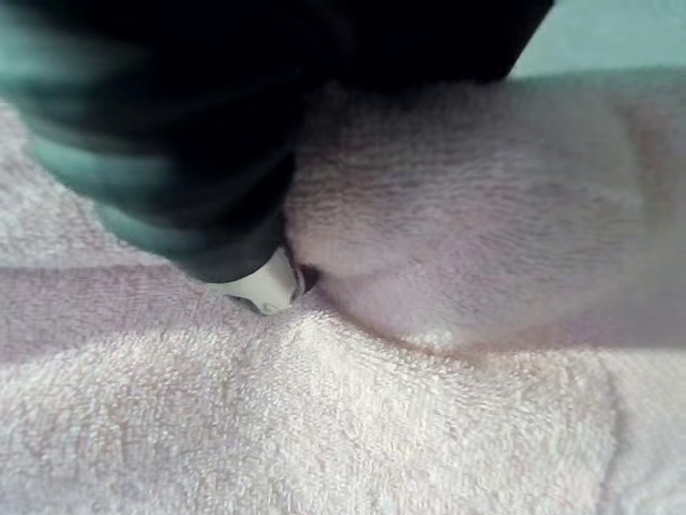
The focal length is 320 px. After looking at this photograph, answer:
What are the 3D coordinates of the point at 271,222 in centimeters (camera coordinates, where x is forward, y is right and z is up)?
(7.6, -1.5, 1.1)

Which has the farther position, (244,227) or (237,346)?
(237,346)

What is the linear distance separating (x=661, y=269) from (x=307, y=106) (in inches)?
5.39

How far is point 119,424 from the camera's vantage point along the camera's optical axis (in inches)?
3.01

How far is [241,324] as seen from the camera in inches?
3.39

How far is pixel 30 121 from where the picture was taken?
4.8cm

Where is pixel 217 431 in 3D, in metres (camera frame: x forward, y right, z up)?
(0.081, -0.029, -0.040)

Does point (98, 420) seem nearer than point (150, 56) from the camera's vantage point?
No

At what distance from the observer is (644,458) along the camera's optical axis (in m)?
0.112

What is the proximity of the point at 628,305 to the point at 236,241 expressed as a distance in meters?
0.141

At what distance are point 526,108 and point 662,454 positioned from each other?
13.0 cm

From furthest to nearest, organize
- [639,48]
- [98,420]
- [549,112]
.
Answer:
[639,48] → [549,112] → [98,420]

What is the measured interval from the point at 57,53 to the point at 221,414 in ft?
0.255

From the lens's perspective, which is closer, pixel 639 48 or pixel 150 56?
pixel 150 56

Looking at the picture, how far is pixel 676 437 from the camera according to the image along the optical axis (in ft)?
0.365

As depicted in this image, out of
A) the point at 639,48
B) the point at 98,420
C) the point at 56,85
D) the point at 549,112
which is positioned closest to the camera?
the point at 56,85

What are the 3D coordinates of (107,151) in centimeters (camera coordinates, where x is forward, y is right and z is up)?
(4.5, -3.1, 1.6)

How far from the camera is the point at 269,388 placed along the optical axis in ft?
0.294

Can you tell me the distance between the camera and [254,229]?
0.224ft

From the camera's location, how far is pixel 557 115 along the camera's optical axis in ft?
0.314

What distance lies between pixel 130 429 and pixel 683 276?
0.603 feet

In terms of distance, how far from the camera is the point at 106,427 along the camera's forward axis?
0.075 m
